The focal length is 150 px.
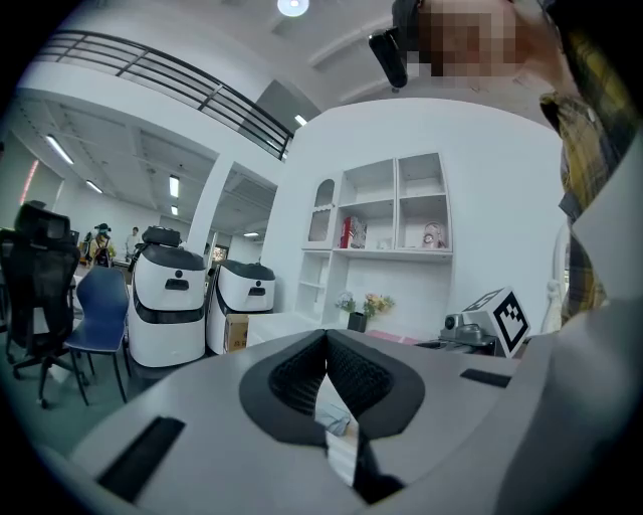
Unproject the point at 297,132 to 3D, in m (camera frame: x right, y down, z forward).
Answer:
(-0.459, -2.305, 2.361)

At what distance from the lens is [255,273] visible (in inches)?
49.97

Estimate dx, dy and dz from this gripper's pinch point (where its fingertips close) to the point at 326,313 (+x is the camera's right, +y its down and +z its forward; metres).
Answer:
(0.016, 0.329, 0.855)

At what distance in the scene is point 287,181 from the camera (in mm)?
2060

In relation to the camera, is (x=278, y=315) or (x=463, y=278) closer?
(x=463, y=278)

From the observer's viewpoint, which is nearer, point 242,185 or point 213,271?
point 213,271

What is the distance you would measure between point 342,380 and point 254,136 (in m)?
3.065

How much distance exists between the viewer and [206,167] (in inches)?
79.10

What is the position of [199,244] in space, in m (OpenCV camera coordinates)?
(-1.394, -0.120, 1.445)

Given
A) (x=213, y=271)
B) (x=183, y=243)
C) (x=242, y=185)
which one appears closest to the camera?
(x=183, y=243)

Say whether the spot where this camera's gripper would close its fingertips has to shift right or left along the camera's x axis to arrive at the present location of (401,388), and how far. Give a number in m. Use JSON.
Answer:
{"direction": "right", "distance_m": 0.022}

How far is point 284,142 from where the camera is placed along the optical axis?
2.412 meters

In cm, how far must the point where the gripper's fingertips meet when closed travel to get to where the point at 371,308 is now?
81.2

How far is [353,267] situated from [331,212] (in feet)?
1.446

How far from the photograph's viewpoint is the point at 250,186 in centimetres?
246.0

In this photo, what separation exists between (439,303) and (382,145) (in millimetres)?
1366

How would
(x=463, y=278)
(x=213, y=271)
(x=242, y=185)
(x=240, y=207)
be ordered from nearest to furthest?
(x=463, y=278), (x=213, y=271), (x=242, y=185), (x=240, y=207)

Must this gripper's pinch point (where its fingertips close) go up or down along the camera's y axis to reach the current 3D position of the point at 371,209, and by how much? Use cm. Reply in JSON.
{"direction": "up", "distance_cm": 36.6}

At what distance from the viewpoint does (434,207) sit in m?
0.759

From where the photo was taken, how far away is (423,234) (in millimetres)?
867

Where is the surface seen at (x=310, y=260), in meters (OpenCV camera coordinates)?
(-0.093, 0.037, 1.221)

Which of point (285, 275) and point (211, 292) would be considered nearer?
point (211, 292)

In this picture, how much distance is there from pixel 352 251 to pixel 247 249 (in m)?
5.649

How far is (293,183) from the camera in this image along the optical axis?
1940 millimetres

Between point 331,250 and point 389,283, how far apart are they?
1.463 feet

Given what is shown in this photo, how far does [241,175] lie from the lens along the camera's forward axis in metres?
2.132

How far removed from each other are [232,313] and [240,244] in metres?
5.483
